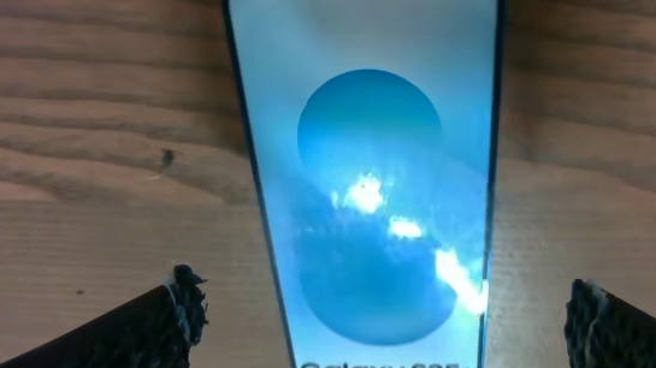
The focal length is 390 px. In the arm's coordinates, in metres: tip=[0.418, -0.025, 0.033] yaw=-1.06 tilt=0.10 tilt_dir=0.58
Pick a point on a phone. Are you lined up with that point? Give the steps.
Phone: pixel (366, 36)
Going straight down, the gripper lands at: (385, 235)
Offset right in the image ≈ -0.006 m
Offset up in the image ≈ 0.062 m
Image right, in the arm's axes = (cos(yaw), sin(yaw)) = (cos(-1.06), sin(-1.06)) = (0.489, -0.872)
Image up, in the arm's axes = (-sin(yaw), cos(yaw)) = (0.872, 0.489)
Move = offset right × image right + offset up × image up = -0.006 × (0.489, -0.872) + 0.062 × (0.872, 0.489) = (0.051, 0.036) m
New position = tip + move = (0.418, -0.025) + (0.051, 0.036) = (0.469, 0.011) m
Distance to move = √(0.051² + 0.036²) = 0.062 m
Lined up (within 0.02 m)? 0.062 ≥ 0.02, so no
